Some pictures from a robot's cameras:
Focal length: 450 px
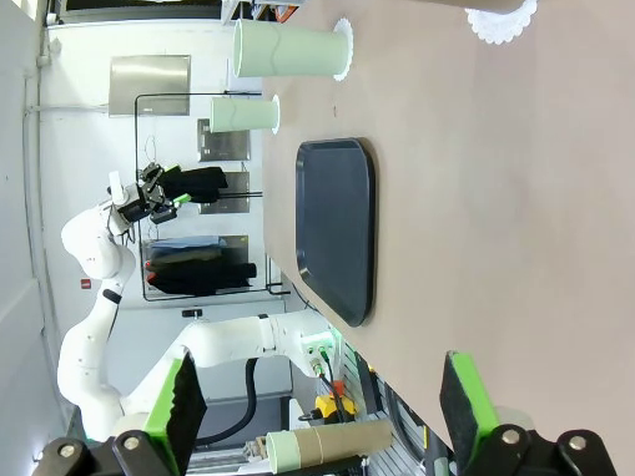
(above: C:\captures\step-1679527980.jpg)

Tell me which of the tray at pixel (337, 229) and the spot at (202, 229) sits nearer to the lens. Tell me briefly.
Should be the tray at pixel (337, 229).

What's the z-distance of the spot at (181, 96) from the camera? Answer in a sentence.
I'd estimate 13.6ft.

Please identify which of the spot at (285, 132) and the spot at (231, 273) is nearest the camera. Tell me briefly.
Looks like the spot at (285, 132).

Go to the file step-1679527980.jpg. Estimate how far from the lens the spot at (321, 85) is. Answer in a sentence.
The depth is 2.4ft.

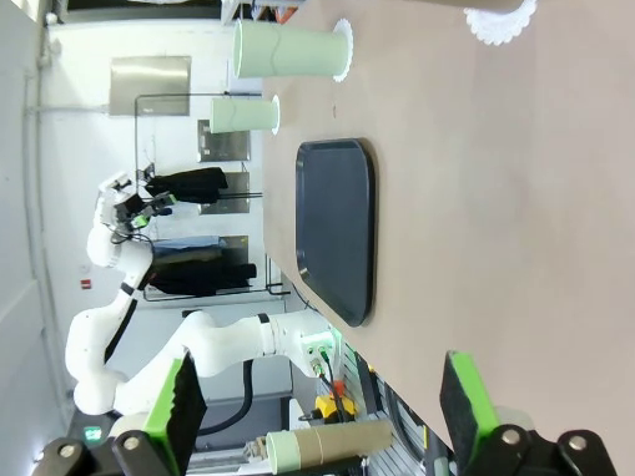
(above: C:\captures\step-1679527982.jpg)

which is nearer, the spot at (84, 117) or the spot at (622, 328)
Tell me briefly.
the spot at (622, 328)

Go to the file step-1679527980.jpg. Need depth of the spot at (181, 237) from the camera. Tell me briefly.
14.3ft.

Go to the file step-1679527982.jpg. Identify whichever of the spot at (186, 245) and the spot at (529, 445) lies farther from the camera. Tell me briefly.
Farther: the spot at (186, 245)

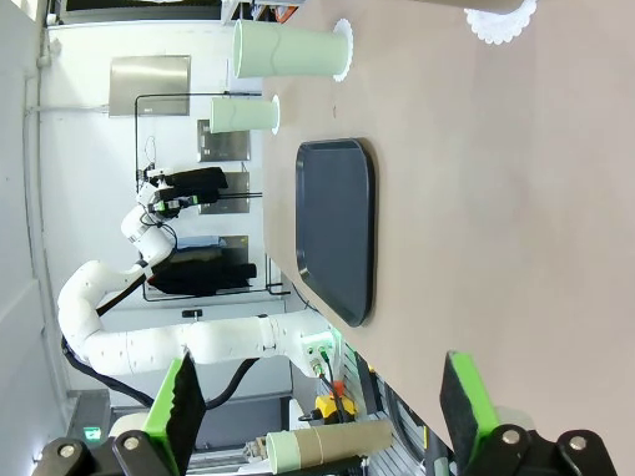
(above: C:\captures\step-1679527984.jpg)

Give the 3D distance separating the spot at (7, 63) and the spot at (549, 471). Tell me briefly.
About 13.5ft, straight-line.

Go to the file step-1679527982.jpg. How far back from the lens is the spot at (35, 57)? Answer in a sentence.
It's roughly 11.7ft from the lens.

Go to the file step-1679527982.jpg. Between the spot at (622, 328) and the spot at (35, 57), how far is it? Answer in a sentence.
The distance is about 15.7ft.

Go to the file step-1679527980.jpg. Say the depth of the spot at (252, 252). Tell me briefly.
About 15.0ft.

